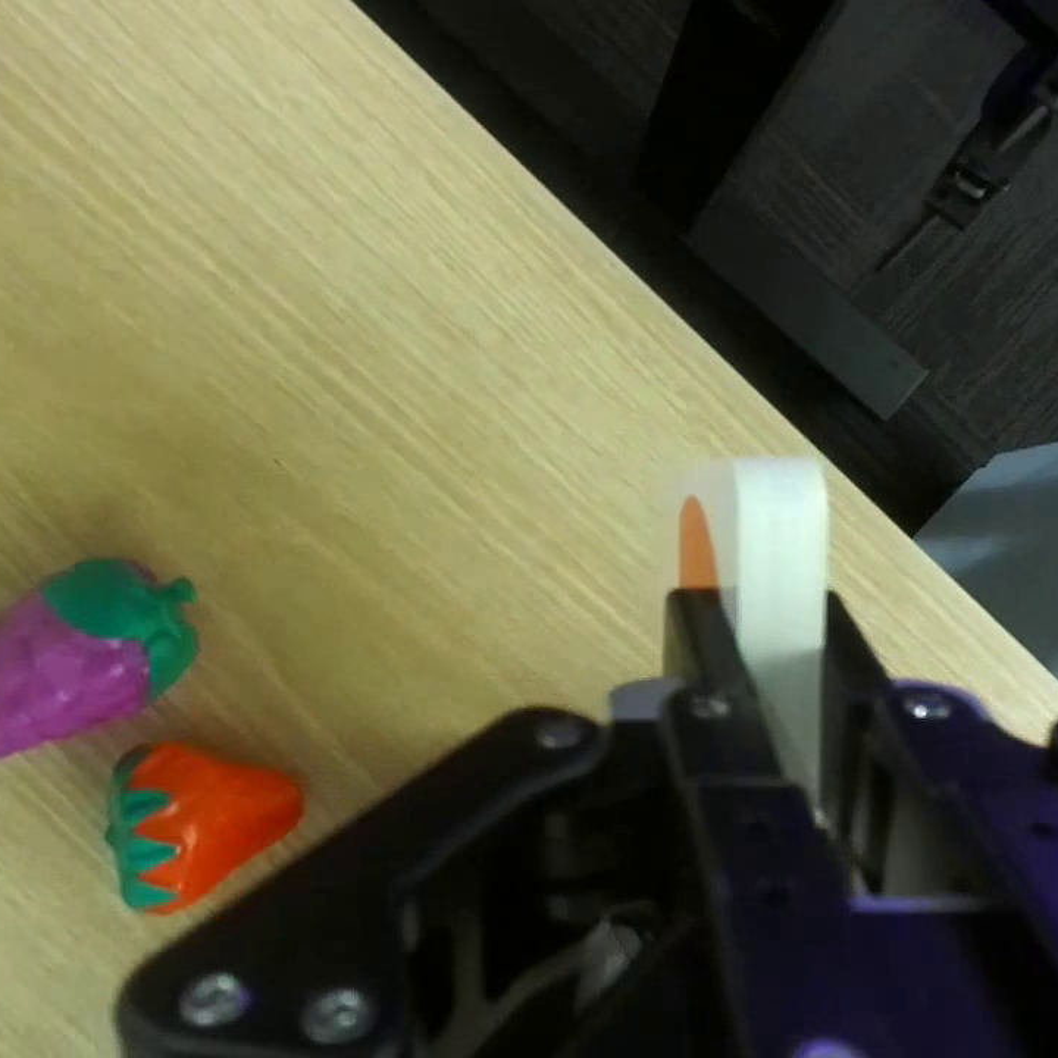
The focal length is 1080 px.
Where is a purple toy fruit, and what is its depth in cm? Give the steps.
Pixel: (88, 648)
Endpoints: (37, 592), (85, 729)
Apparent span = √((85 − 37)² + (729 − 592)²) = 145 px
Actual span ≈ 3.9 cm
Depth = focal length × actual span / apparent span = 1080 × 3.9 / 145 = 29.0 cm
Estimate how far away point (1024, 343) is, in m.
1.18
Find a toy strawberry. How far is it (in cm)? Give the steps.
Pixel: (199, 810)
Endpoints: (174, 910), (217, 758)
Apparent span = √((217 − 174)² + (910 − 758)²) = 158 px
Actual span ≈ 3.9 cm
Depth = focal length × actual span / apparent span = 1080 × 3.9 / 158 = 26.7 cm
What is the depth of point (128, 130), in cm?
31.5
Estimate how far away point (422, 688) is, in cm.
32.0
